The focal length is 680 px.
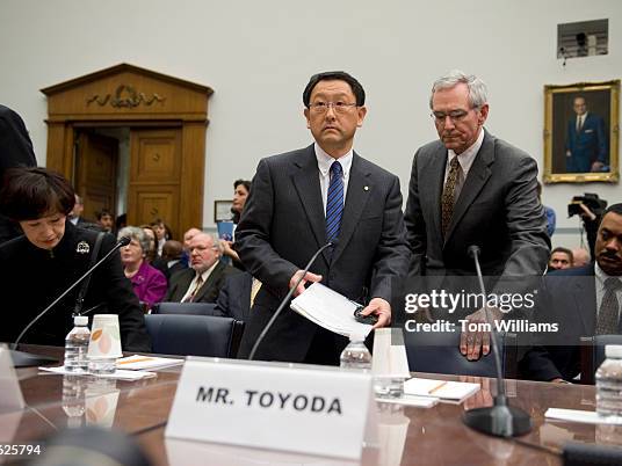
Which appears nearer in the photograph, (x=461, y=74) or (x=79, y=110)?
(x=461, y=74)

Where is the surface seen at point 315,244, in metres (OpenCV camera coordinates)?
(0.01, 0.04, 2.22)

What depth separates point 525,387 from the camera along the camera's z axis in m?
1.68

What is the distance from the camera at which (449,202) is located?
2438mm

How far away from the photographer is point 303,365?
1.09 meters

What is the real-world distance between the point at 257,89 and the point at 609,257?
5812mm

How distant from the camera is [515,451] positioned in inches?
40.2

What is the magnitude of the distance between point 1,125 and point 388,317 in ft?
5.06

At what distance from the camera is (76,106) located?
8.57 m

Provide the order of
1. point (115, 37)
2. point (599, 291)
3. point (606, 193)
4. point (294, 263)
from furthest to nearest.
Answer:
point (115, 37) → point (606, 193) → point (599, 291) → point (294, 263)

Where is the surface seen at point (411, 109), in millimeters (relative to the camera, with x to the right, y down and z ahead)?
(1110, -1366, 7487)

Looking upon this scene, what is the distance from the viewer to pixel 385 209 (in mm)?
2334

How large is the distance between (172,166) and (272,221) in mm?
6437

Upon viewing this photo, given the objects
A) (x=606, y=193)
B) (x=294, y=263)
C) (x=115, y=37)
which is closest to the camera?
(x=294, y=263)

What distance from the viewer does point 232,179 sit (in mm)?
8079

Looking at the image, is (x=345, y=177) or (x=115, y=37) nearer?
(x=345, y=177)

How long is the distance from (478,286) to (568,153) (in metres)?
5.10

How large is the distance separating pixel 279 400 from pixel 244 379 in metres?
0.08

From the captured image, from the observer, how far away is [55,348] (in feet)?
7.36

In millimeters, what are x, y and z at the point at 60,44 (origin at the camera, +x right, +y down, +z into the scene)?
(-3158, -2383, 8664)

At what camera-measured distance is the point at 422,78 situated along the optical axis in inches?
294

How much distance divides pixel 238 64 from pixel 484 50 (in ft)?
9.35
